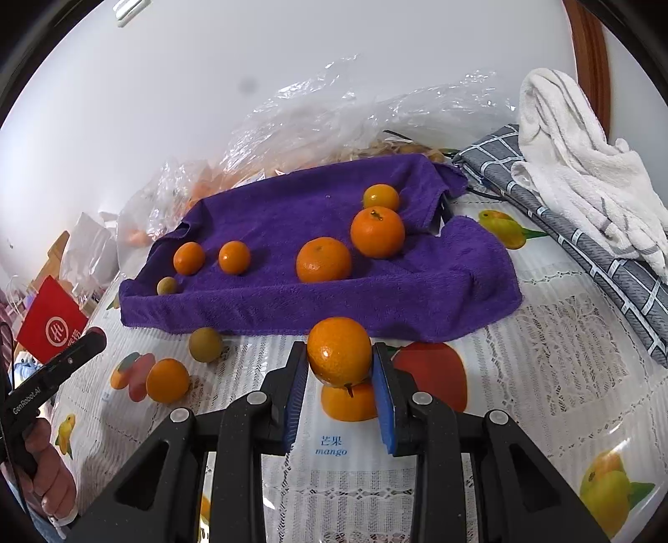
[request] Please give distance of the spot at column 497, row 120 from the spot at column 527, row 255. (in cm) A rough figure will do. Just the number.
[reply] 21
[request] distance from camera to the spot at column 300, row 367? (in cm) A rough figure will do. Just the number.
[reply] 10
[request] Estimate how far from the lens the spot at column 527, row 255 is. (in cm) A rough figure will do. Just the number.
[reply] 17
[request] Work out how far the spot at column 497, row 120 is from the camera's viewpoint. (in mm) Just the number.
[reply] 242
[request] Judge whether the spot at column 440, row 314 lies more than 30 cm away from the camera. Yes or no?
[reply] No.
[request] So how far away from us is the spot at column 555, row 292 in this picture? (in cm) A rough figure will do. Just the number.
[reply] 14
